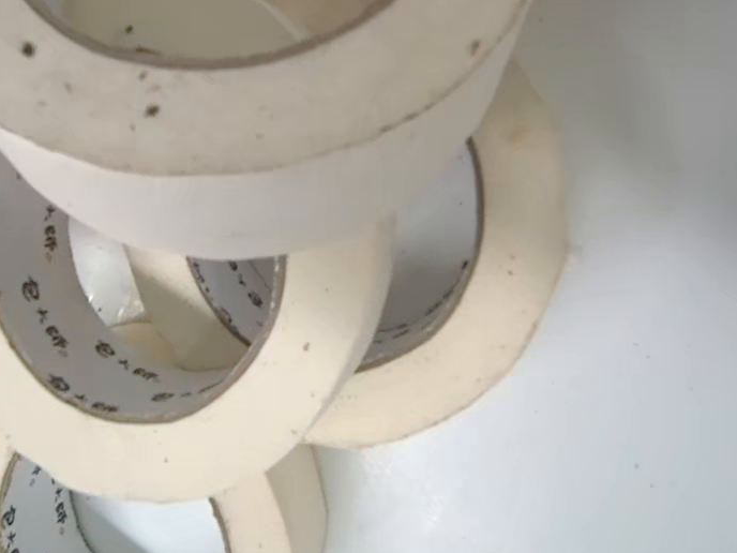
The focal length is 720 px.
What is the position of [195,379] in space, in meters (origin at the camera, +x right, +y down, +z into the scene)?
(-0.048, 0.026, 0.192)

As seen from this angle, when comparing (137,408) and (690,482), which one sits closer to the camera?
(137,408)

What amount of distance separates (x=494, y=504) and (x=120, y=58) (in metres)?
0.170

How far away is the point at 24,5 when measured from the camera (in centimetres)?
10.9

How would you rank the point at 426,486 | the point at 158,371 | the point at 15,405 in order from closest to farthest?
the point at 15,405, the point at 158,371, the point at 426,486

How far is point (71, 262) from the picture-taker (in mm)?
200

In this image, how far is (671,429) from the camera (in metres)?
0.215

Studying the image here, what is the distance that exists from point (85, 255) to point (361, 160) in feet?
0.427

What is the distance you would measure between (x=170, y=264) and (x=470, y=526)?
11.7cm

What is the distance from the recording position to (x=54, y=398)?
171 mm

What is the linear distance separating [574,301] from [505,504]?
0.198 ft

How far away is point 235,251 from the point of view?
0.403ft

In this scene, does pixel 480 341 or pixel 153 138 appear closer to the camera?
pixel 153 138

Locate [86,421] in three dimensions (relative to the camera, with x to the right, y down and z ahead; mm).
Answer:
(-69, 33, 170)

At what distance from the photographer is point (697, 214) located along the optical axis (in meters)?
0.206

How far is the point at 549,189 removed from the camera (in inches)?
7.02

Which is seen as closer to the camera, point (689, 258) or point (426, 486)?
point (689, 258)

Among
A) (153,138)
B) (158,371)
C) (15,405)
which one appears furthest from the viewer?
(158,371)

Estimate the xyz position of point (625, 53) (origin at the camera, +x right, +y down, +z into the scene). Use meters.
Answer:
(0.067, -0.057, 0.203)

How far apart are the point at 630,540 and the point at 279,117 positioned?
0.169 metres

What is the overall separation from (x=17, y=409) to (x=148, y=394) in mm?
33

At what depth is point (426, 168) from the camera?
0.126 metres

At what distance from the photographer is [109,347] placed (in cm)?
19.7
